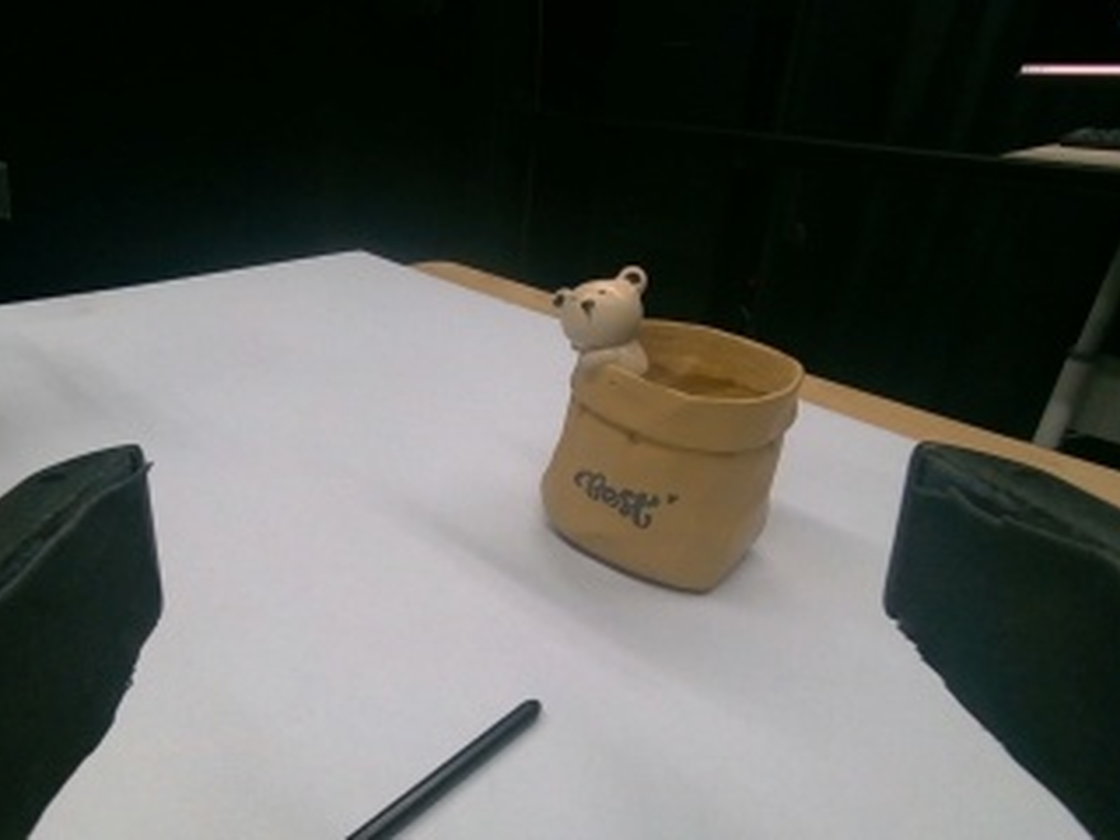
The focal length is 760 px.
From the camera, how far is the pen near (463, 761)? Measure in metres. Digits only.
0.200

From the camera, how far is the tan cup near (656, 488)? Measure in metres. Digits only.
0.257

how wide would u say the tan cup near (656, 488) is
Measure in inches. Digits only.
2.9

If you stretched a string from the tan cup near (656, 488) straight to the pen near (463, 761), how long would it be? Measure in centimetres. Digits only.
11.0

